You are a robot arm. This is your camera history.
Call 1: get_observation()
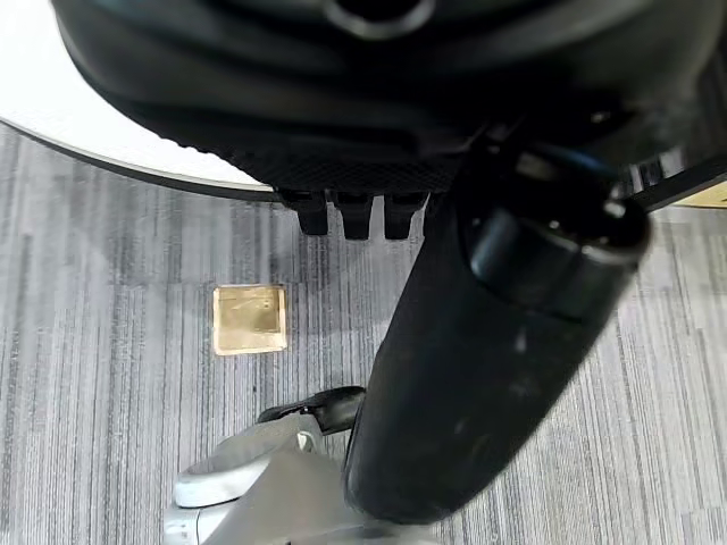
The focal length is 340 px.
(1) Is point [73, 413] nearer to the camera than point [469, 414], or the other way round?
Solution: Point [469, 414], it seems.
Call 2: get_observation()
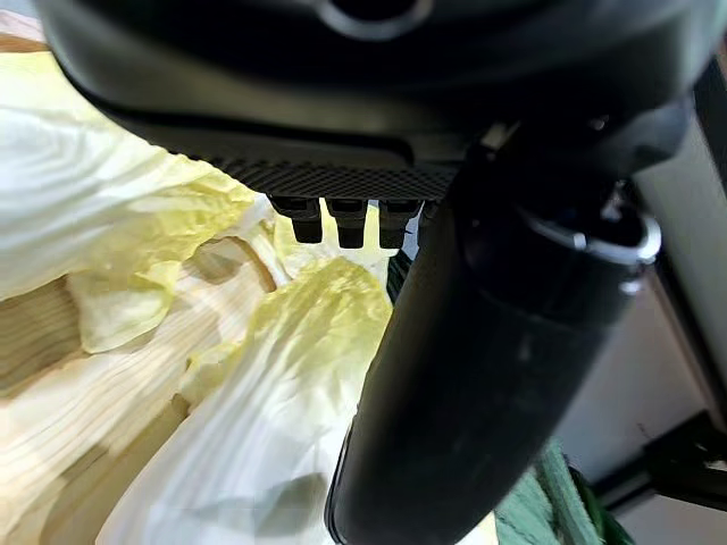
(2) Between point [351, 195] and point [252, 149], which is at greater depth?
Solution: Point [351, 195].
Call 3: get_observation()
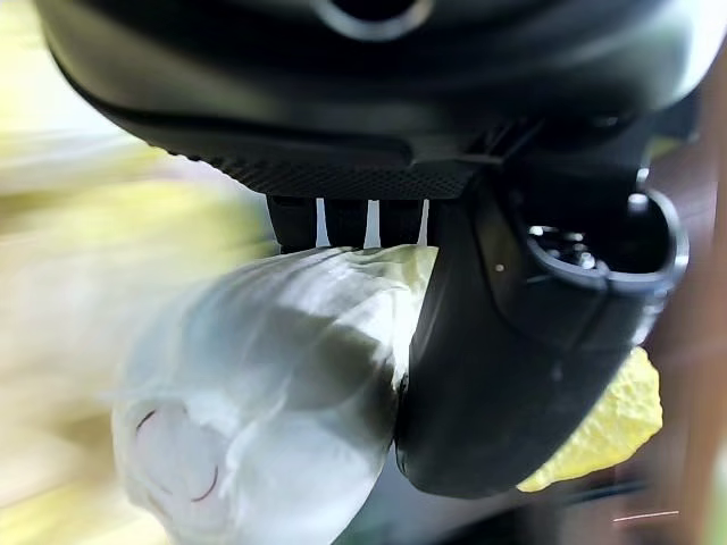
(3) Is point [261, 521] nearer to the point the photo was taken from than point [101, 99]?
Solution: nope
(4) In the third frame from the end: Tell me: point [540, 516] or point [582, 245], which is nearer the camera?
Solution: Going with point [582, 245].
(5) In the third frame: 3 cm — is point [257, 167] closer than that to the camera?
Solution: nope
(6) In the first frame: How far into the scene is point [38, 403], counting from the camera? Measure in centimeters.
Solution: It's 55.3 cm away.
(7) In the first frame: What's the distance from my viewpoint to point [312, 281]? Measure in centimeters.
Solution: 65.4 cm from the camera.
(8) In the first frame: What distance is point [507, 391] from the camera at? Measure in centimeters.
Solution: Roughly 5.8 cm.
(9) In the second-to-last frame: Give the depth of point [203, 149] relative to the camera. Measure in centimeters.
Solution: 6.2 cm, roughly.
